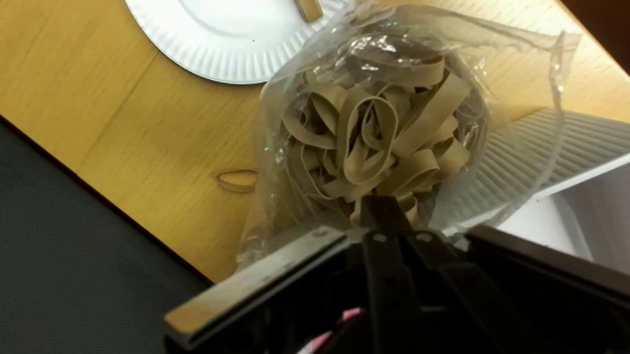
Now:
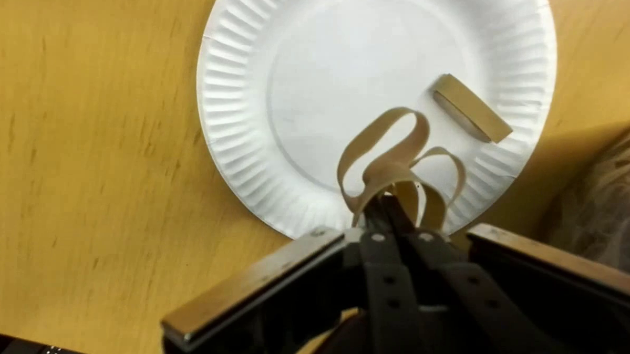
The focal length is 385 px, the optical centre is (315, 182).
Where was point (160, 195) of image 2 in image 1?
out of view
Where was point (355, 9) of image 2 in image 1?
out of view
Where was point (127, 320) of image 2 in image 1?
[7, 65]
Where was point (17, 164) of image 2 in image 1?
out of view
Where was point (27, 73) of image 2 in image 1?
out of view
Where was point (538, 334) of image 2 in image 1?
on the gripper
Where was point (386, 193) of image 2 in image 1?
moved
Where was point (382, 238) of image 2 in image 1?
on the gripper
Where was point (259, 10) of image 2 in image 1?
out of view
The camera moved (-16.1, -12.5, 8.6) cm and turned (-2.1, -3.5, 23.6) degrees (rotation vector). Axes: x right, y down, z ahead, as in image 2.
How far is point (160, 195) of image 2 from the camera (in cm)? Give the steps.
Same point in image 1: out of view, so can't triangulate
Depth by eye ≈ 29.0 cm
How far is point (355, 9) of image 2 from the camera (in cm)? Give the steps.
Same point in image 1: out of view, so can't triangulate
Depth by eye ≈ 23.5 cm
